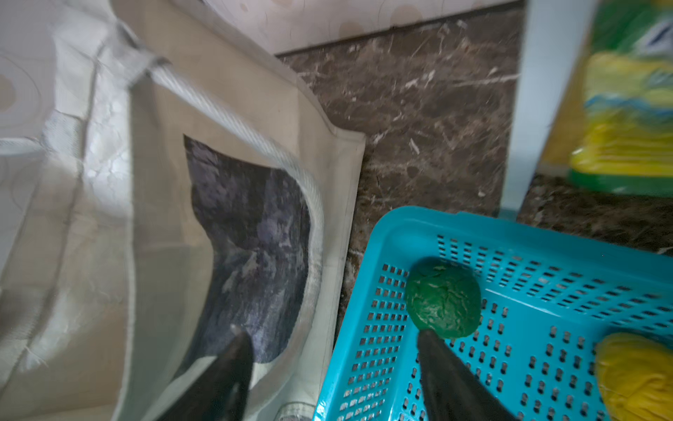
Question: whats the distance to the green fruit seen at x=442, y=293 from the gripper fingers
Give it in cm. Tell me briefly.
Answer: About 14.2 cm straight-line.

